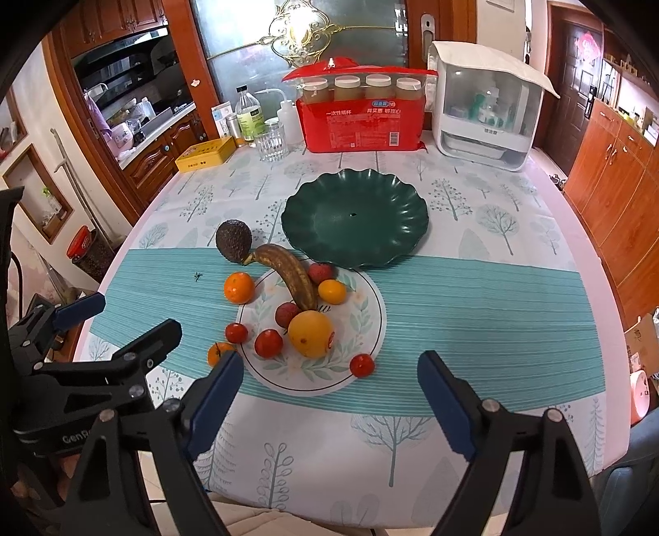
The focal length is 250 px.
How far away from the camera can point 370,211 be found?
419 millimetres

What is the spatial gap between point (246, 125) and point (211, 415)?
750 millimetres

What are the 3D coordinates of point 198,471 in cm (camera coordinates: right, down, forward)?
(-17.0, 24.0, 22.2)

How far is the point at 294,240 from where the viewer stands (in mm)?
377

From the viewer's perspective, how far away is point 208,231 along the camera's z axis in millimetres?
457

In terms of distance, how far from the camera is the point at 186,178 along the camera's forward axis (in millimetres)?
618

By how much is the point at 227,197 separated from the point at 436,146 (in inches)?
21.33

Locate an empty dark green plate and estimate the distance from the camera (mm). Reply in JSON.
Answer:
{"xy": [354, 216], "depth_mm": 418}

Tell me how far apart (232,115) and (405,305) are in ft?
2.352

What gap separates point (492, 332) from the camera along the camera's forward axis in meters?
0.285

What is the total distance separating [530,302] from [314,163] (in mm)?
528

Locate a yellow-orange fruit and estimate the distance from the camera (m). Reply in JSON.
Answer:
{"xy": [310, 333], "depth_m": 0.269}

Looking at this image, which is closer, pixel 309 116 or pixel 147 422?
pixel 147 422

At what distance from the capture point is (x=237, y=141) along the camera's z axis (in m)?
0.661

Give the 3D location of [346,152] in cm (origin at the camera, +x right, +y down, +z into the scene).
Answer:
(3.9, -32.5, 56.4)

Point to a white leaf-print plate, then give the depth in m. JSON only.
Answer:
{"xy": [363, 326], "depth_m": 0.316}

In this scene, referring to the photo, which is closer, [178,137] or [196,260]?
[196,260]

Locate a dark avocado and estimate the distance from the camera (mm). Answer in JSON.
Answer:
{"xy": [234, 240], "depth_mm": 364}

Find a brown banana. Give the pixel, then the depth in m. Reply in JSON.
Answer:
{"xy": [290, 271], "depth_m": 0.335}

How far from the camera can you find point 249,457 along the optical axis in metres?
0.235

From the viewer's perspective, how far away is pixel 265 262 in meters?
0.367

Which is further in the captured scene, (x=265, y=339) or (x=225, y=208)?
(x=225, y=208)
